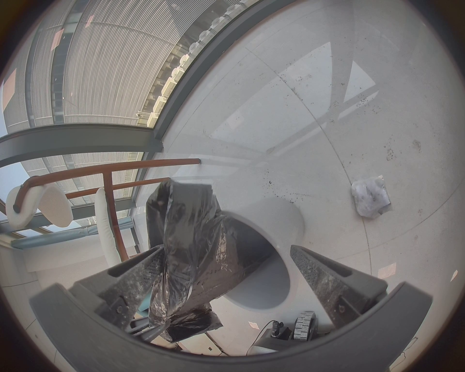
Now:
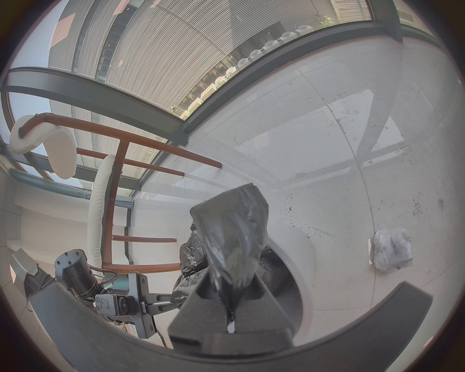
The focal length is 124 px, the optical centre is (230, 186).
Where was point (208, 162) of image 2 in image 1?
[186, 162]
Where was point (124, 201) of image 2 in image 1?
[125, 223]
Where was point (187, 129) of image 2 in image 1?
[158, 135]
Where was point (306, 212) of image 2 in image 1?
[283, 181]
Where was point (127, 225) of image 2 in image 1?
[136, 243]
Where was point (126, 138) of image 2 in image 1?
[107, 170]
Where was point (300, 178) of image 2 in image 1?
[271, 153]
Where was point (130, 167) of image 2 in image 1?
[119, 191]
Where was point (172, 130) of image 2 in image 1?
[144, 142]
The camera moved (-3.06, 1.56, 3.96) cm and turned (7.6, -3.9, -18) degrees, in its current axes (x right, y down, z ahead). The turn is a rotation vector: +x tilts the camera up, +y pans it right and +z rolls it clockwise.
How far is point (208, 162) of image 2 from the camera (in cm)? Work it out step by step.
In image 1: (186, 162)
Lens distortion: small
Corrected for the turn = (186, 162) rotated by (-7.6, 3.9, 18) degrees = (203, 168)
Parallax in y = 168 − 162 = 6 px, too small to triangulate
Estimated depth ≈ 48.4 cm
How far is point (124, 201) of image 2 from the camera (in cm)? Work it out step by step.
In image 1: (125, 223)
Lens distortion: too large to triangulate
Estimated depth ≈ 187.2 cm
